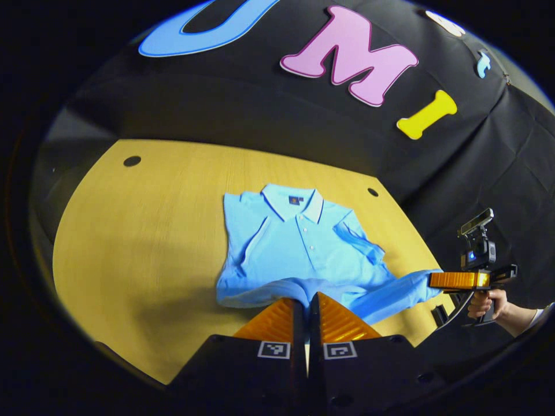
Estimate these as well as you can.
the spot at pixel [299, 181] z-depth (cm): 53.8
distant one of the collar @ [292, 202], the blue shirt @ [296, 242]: collar
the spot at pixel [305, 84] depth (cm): 33.0
